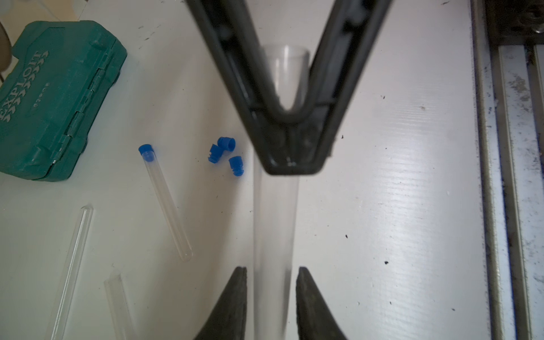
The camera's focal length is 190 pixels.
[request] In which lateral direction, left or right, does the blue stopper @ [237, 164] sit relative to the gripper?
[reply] Looks like left.
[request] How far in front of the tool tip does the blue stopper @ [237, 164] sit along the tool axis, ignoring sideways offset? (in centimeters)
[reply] 14.4 centimeters more.
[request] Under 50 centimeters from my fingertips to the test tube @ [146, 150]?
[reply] yes
